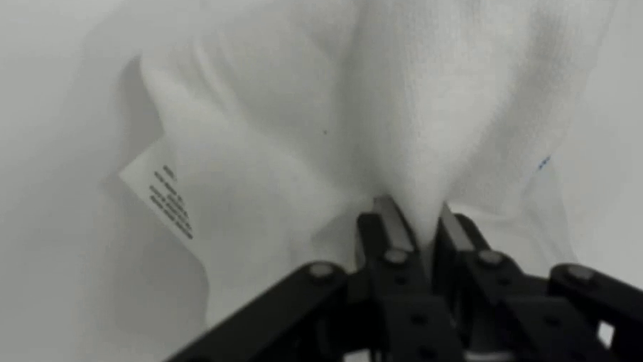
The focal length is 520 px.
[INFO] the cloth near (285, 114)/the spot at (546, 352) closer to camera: the spot at (546, 352)
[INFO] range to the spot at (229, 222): 185 millimetres
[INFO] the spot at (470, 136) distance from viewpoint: 152 millimetres
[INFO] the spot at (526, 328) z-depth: 98 millimetres
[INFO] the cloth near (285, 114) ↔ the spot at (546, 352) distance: 112 millimetres
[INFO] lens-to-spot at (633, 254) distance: 259 millimetres
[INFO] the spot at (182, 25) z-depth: 227 millimetres
